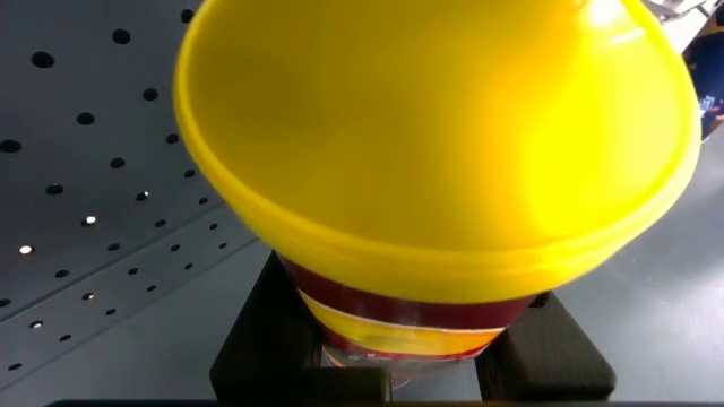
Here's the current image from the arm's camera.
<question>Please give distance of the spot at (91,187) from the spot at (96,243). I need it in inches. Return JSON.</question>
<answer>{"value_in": 1.4}</answer>
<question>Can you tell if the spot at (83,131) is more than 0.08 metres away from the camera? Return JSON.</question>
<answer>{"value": true}</answer>
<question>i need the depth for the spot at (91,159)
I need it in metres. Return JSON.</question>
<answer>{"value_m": 0.172}</answer>
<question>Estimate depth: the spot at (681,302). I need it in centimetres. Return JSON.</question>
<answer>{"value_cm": 25.2}</answer>
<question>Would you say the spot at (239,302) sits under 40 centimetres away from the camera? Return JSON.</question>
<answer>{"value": true}</answer>
